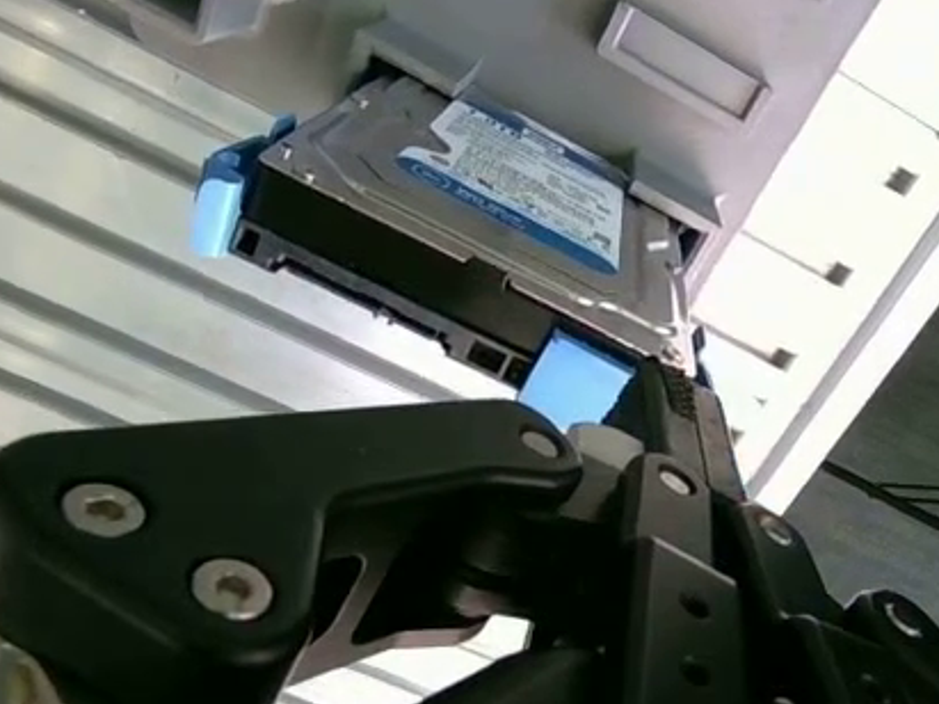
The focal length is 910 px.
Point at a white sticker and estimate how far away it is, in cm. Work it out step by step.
Pixel: (517, 174)
Opposite edges: (433, 129), (619, 226)
Span in pixels = √((619 − 433)² + (226 − 129)²) = 210 px
Real span ≈ 5.6 cm
Distance from the camera = focal length × real span / span in pixels = 910 × 5.6 / 210 = 24.3 cm
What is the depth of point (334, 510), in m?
0.087
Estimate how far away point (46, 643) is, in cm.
7.1
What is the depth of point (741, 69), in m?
0.299
